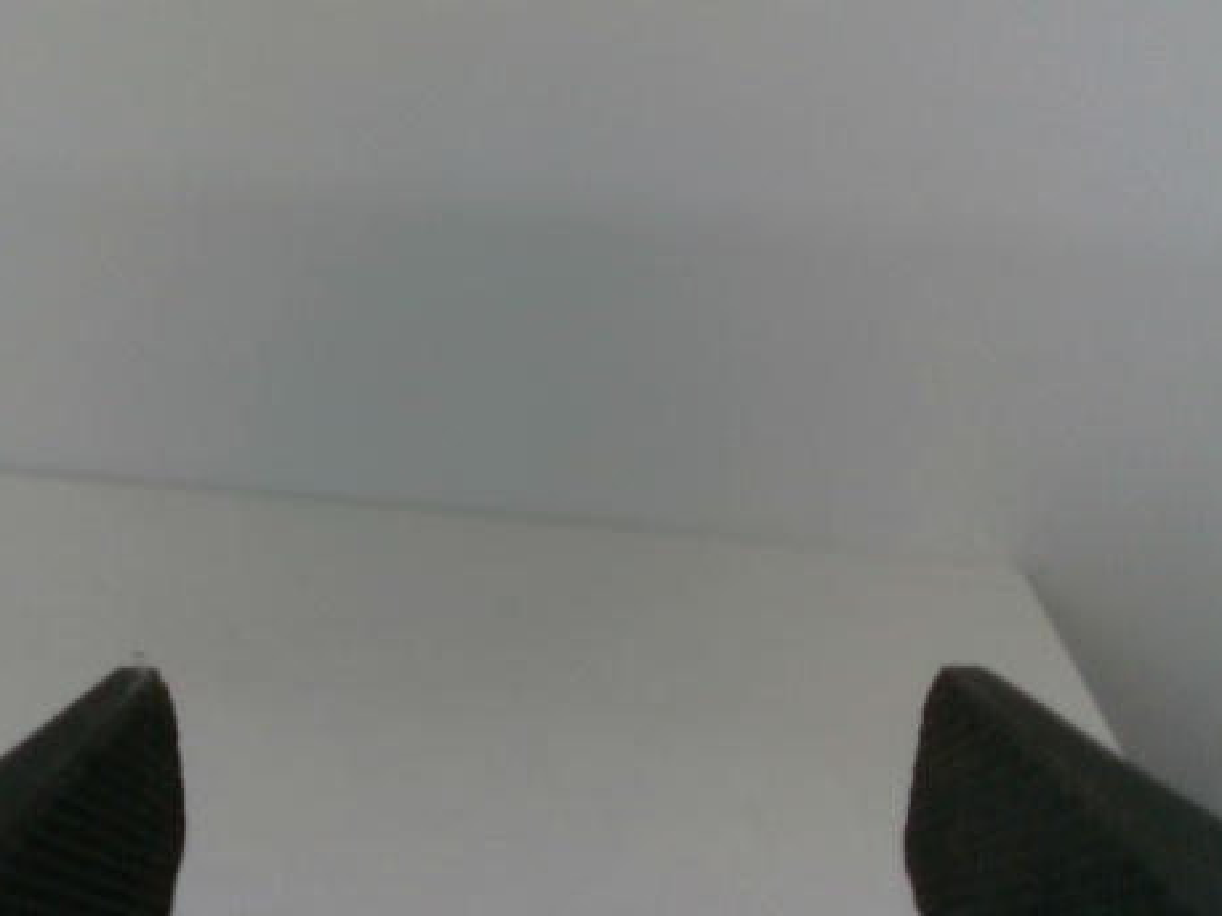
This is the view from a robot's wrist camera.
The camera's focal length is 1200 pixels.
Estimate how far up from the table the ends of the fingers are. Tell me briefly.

The tool tip's height over the table is 21.9 cm.

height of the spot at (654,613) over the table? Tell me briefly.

The spot at (654,613) is 0.0 cm above the table.

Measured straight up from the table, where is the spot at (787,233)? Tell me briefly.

Measured up from the table, the spot at (787,233) is at 16.7 cm.

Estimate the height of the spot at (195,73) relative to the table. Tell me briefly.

Relative to the table, the height of the spot at (195,73) is 22.4 cm.

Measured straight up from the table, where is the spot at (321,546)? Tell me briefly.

Relative to the table, the height of the spot at (321,546) is 0.0 cm.

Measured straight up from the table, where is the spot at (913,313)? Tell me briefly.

Relative to the table, the height of the spot at (913,313) is 13.2 cm.

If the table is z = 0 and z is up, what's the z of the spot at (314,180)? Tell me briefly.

The spot at (314,180) is 17.7 cm above the table.

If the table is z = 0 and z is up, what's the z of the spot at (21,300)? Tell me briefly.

Measured up from the table, the spot at (21,300) is at 10.2 cm.

